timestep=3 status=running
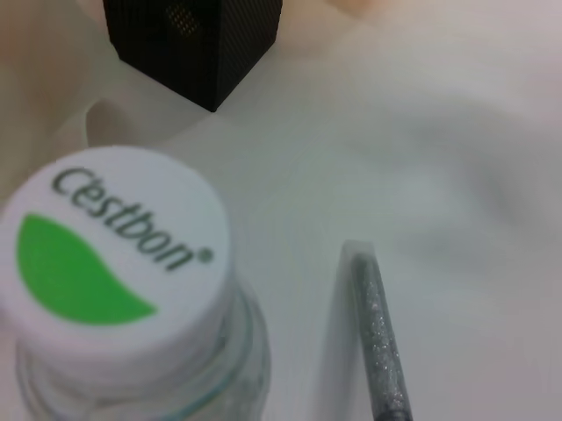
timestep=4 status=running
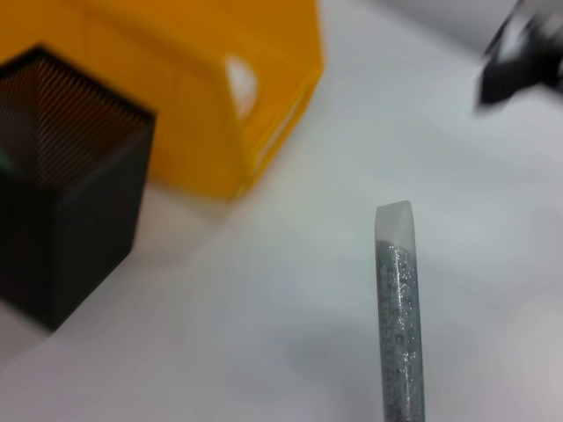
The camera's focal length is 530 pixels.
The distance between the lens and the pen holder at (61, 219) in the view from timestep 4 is 227 millimetres.
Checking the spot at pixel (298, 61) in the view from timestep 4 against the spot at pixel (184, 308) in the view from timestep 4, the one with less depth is the spot at pixel (184, 308) in the view from timestep 4.
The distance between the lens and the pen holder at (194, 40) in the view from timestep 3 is 265 millimetres.
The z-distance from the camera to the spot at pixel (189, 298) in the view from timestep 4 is 329 millimetres.
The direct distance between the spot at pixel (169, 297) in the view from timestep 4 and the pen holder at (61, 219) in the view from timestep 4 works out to 112 millimetres.
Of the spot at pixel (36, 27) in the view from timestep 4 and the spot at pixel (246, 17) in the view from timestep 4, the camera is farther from the spot at pixel (246, 17) in the view from timestep 4.
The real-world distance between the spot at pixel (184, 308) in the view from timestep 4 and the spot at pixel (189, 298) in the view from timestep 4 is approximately 8 millimetres.
